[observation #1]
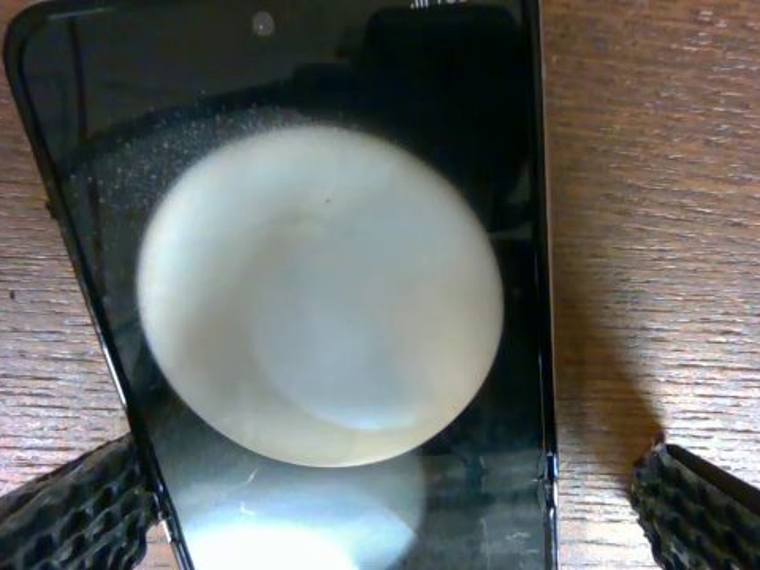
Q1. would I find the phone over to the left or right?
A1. Left.

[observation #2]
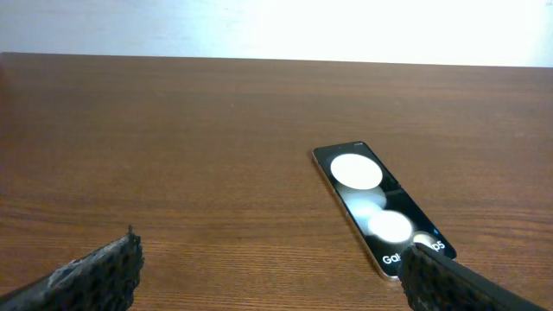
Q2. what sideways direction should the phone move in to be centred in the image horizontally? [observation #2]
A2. Left.

